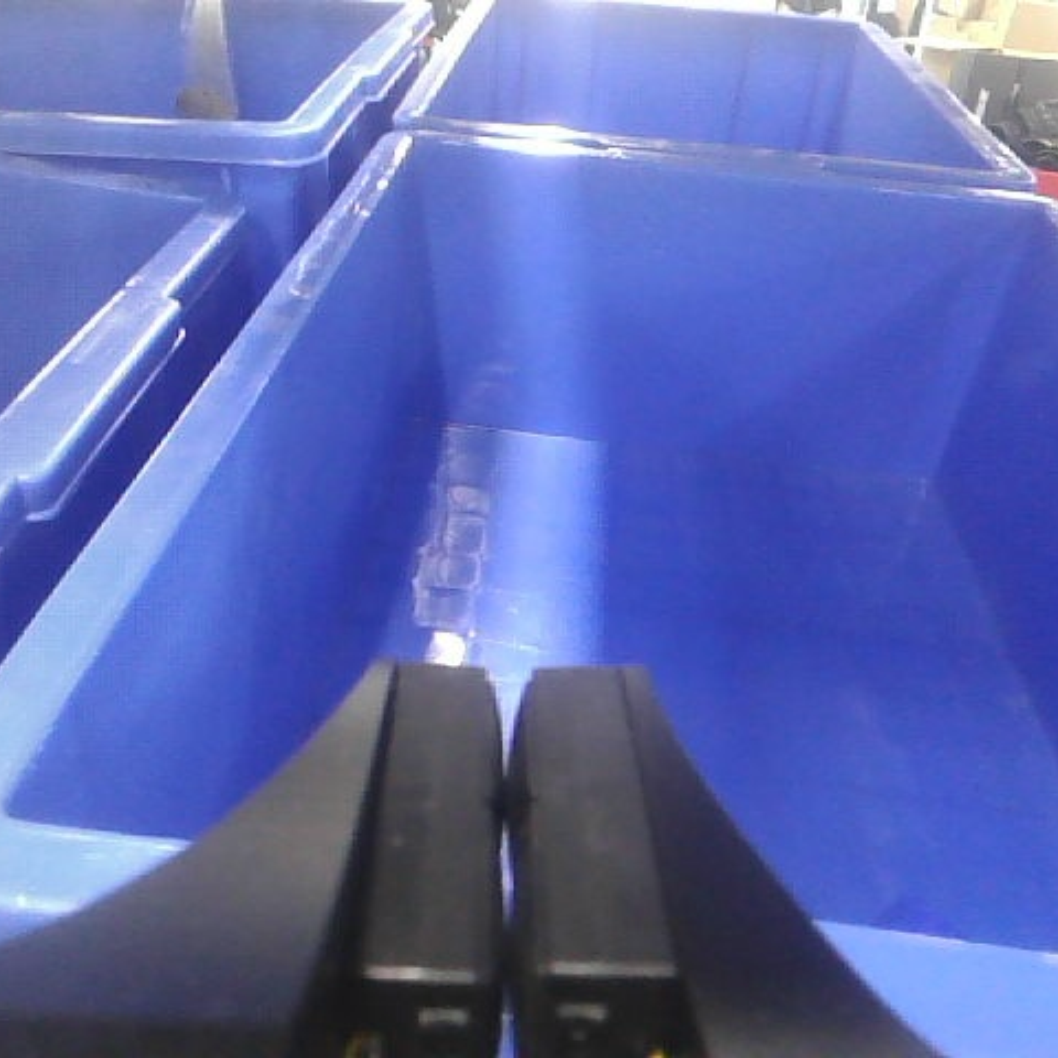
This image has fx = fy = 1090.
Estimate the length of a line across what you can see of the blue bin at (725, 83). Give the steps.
Actual size ≈ 33.3 cm
Edge pixels: (437, 54), (963, 108)
Apparent size = √((963 − 437)² + (108 − 54)²) = 529 px
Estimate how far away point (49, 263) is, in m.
0.488
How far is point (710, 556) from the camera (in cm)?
55.0
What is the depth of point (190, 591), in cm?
28.6
